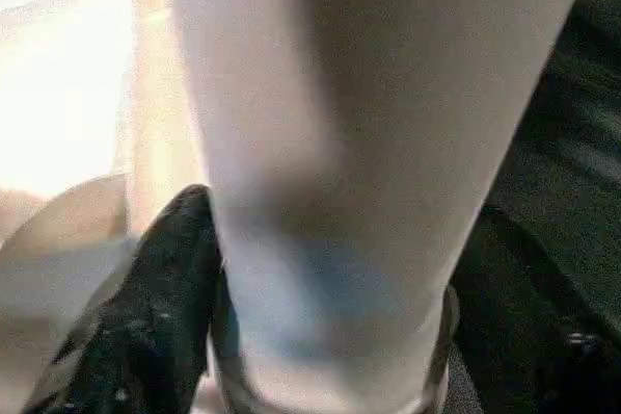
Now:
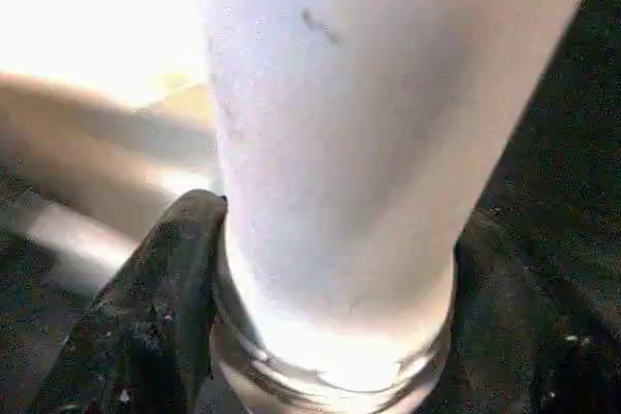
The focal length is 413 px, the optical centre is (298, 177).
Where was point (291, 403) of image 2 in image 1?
out of view
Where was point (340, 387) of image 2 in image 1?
out of view
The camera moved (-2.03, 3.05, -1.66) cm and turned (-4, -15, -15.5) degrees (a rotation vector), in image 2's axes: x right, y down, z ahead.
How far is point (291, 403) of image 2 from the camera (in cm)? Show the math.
Same point in image 1: out of view, so can't triangulate
Estimated depth: about 8.4 cm
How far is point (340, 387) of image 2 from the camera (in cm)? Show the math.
Same point in image 1: out of view, so can't triangulate
Estimated depth: about 8.1 cm
